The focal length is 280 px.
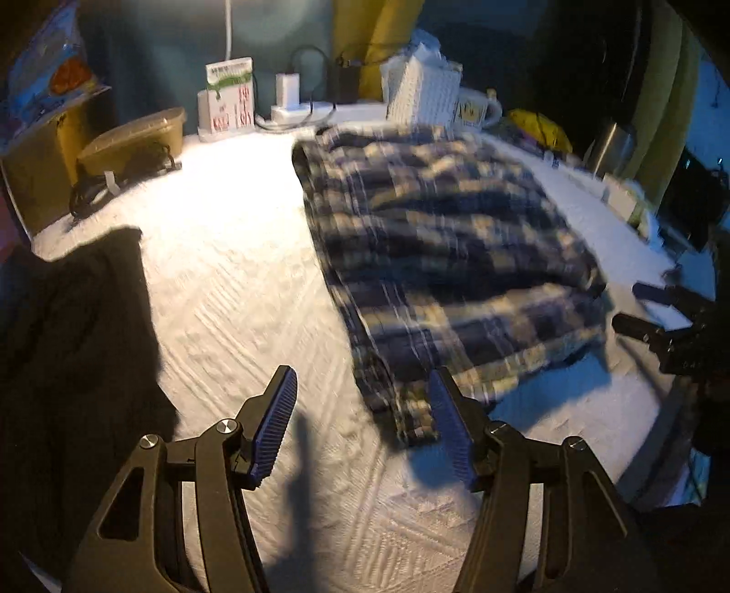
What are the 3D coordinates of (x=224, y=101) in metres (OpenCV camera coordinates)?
(-0.186, -0.273, 0.274)

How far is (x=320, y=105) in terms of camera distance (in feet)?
1.17

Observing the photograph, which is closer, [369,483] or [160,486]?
[160,486]

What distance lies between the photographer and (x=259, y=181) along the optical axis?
24.5cm

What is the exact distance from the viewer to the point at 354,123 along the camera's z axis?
37.8 cm

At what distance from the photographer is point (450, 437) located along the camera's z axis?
0.08 m

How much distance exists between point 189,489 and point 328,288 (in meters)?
0.14

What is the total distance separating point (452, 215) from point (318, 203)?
0.09 metres

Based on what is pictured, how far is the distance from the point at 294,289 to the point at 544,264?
0.17 metres

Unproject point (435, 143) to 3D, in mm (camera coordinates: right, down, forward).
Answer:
(70, -151, 230)

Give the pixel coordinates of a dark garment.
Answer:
(69,347)

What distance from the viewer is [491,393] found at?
0.396 feet

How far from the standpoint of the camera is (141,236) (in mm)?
179

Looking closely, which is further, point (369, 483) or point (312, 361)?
point (312, 361)

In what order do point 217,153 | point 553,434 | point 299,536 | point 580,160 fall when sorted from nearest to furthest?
point 299,536 < point 553,434 < point 217,153 < point 580,160

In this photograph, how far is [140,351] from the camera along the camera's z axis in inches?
4.60

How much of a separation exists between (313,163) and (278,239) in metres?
0.06

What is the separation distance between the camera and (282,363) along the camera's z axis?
0.460 ft
